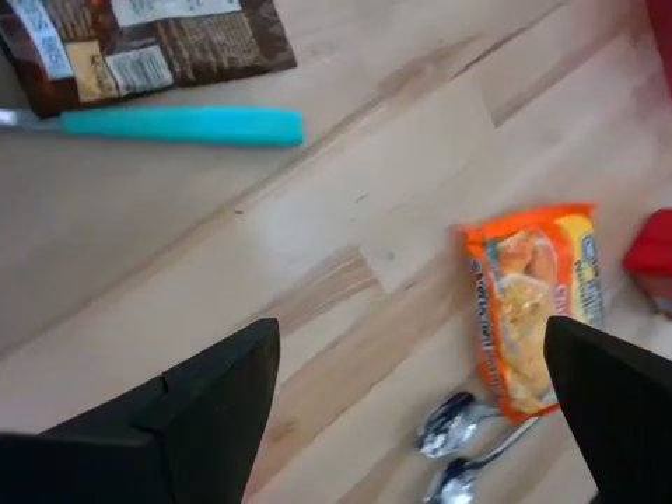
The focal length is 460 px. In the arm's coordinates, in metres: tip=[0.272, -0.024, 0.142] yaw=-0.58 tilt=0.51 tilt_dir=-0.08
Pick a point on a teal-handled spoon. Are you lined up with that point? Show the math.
Teal-handled spoon: at (181, 128)
Where the gripper would land: (268, 262)
Error right in the image ≈ -0.042 m
Error up in the image ≈ 0.067 m
Image right, in the arm's axes = (cos(yaw), sin(yaw)) = (cos(-0.58), sin(-0.58)) = (0.836, -0.548)
Image up, in the arm's axes = (-sin(yaw), cos(yaw)) = (0.548, 0.836)
Move = error right × image right + error up × image up = -0.042 × (0.836, -0.548) + 0.067 × (0.548, 0.836) = (0.002, 0.079) m
Target = tip + move = (0.272, -0.024) + (0.002, 0.079) = (0.274, 0.055) m
Distance to move = √(0.002² + 0.079²) = 0.079 m
Lined up (within 0.02 m)? 0.079 ≥ 0.02, so no
